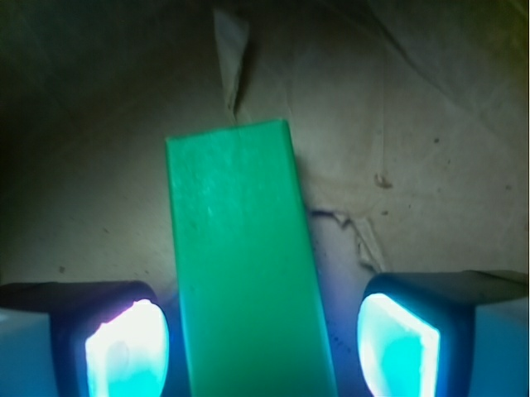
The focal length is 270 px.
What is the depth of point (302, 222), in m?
0.059
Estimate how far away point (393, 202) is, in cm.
7.4
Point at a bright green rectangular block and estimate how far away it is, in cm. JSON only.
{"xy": [257, 337], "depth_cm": 5.5}
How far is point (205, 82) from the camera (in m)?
0.096
